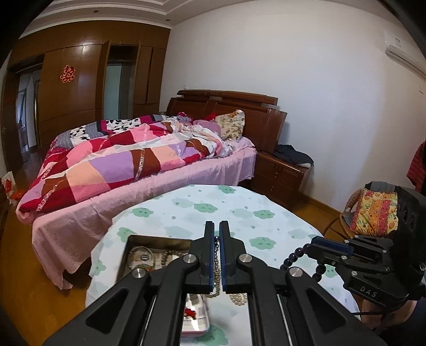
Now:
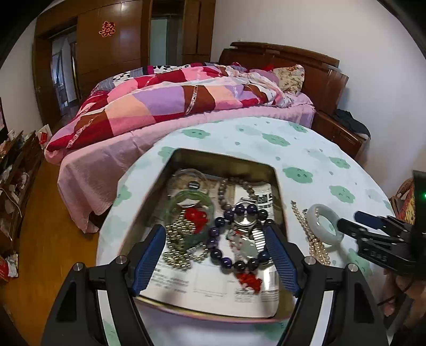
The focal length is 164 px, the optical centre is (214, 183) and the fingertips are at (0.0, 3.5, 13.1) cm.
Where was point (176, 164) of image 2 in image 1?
[131, 244]
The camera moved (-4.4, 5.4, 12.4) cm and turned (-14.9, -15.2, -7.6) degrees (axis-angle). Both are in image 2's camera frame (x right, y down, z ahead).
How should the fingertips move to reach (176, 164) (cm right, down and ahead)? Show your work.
Match in image 1: (131, 244)
Lens distortion: too large to triangulate
Depth ≈ 24.2 cm
Right of the camera = (x - centre x) * depth / focal length = (176 - 214) * 24.2 / 164 = -5.6 cm
Down from the camera = (y - centre y) * depth / focal length = (164 - 183) * 24.2 / 164 = -2.8 cm
Offset = (right, down, depth) - fingertips = (-5.6, -2.8, 24.2) - (0.0, 3.5, 13.1) = (-5.6, -6.3, 11.1) cm
Is that point where the fingertips would close? no
